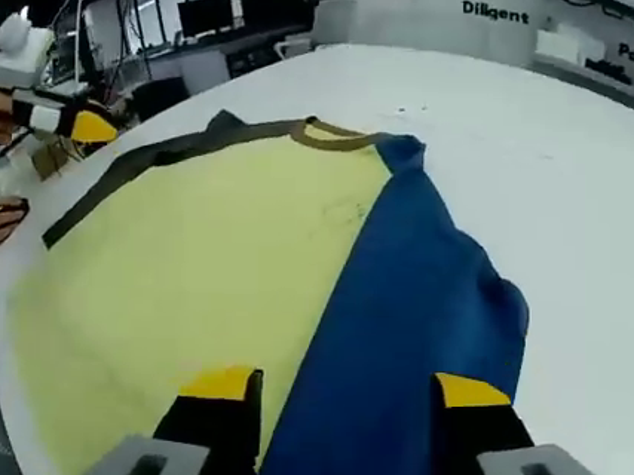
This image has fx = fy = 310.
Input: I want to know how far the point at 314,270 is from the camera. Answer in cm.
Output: 20.9
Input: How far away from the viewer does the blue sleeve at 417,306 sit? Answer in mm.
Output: 170
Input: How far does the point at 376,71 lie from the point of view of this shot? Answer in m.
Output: 0.604
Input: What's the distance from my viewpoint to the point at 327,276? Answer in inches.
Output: 8.0
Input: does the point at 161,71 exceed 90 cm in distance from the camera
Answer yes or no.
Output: yes
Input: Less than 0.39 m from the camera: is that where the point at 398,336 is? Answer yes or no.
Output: yes
